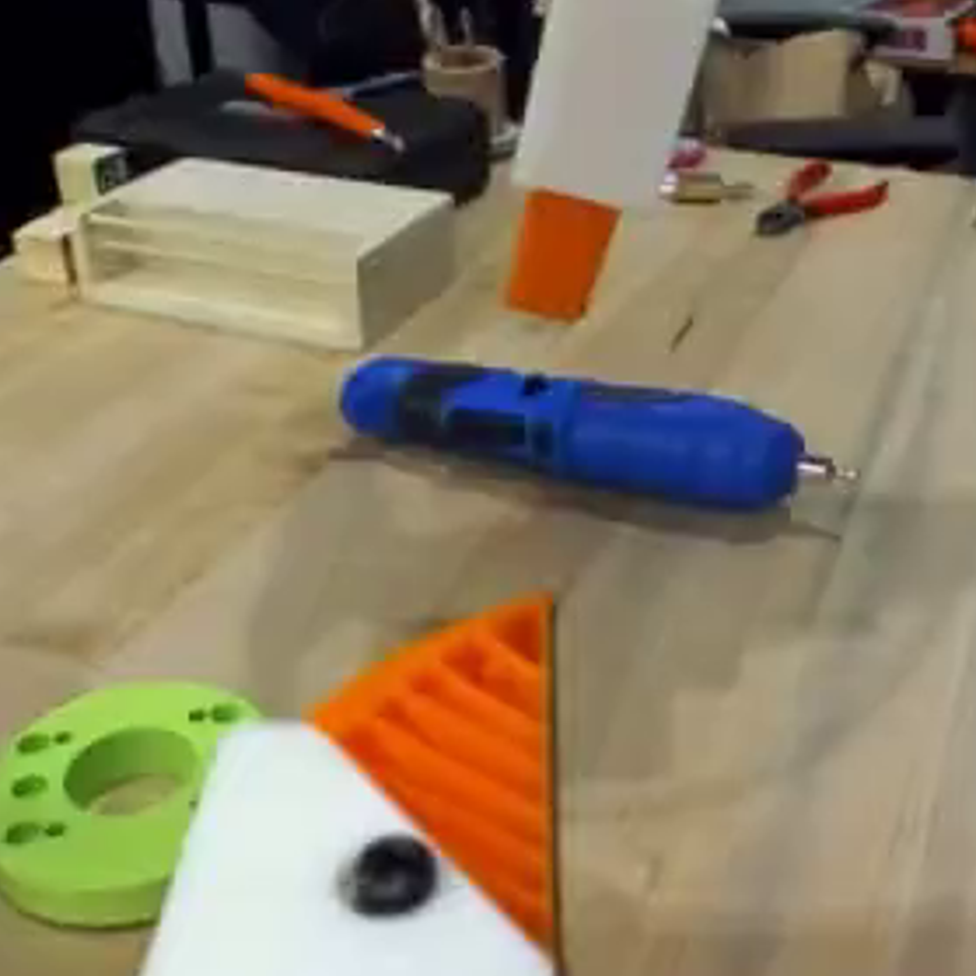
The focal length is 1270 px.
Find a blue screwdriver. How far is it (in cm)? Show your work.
Pixel: (673, 446)
Opposite edges: (345, 390), (852, 475)
Size in pixels = sqrt((852 - 345)^2 + (475 - 390)^2) = 514 px
Physical size: about 22.8 cm
Depth = focal length * physical size / size in pixels = 1270 * 22.8 / 514 = 56.3 cm
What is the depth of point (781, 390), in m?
0.632
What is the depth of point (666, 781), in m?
0.404
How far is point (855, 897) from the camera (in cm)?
36.5
